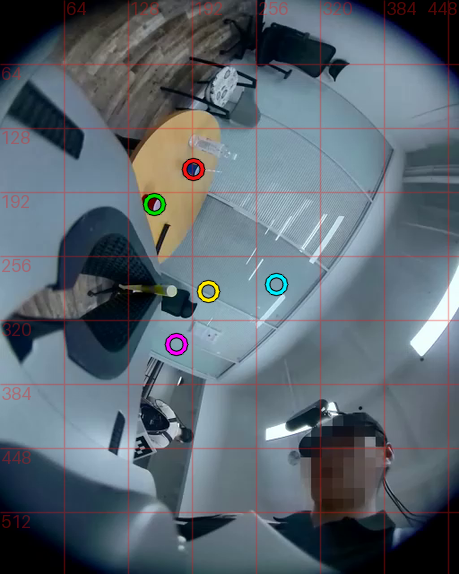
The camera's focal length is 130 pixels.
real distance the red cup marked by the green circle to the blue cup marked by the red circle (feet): 1.0
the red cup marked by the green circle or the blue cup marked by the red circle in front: red cup
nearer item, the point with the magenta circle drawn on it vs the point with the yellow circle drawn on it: point with the yellow circle drawn on it
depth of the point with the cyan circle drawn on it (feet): 5.4
